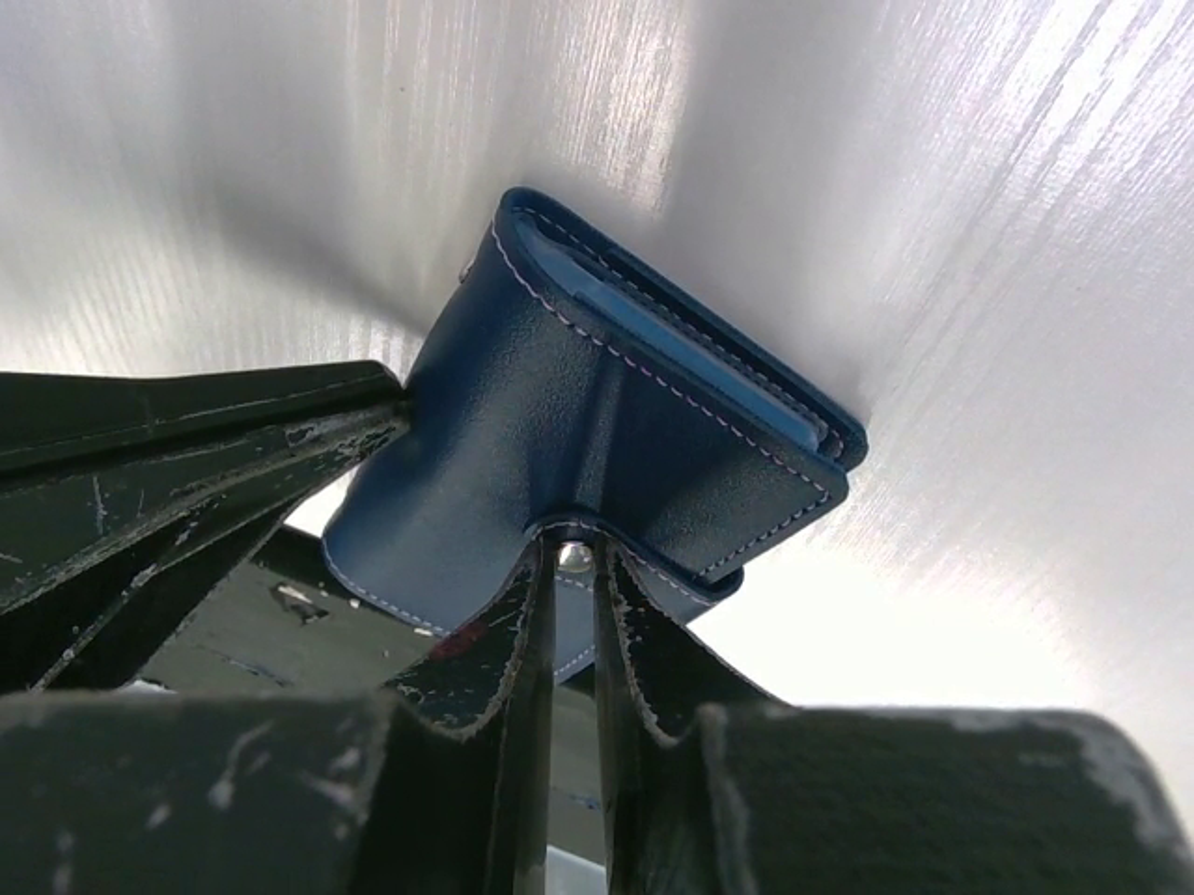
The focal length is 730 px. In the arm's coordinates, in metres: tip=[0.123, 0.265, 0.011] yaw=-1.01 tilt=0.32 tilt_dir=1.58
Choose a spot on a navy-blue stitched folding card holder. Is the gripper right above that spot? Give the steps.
Navy-blue stitched folding card holder: at (583, 396)
Spot straight below the gripper: (591, 520)
Gap right in the image: about 0.003 m
Gap up in the image: about 0.046 m
Image right, in the arm's axes = (cos(yaw), sin(yaw)) = (cos(-1.01), sin(-1.01)) = (0.532, -0.847)
Image up, in the arm's axes = (-sin(yaw), cos(yaw)) = (0.847, 0.532)
Move = gap right * image right + gap up * image up = 0.003 * (0.532, -0.847) + 0.046 * (0.847, 0.532) = (0.041, 0.022) m
Target = tip + move = (0.123, 0.265) + (0.041, 0.022) = (0.164, 0.287) m
Distance to move = sqrt(0.041^2 + 0.022^2) = 0.047 m
Lined up (within 0.02 m)? 0.047 >= 0.02, so no
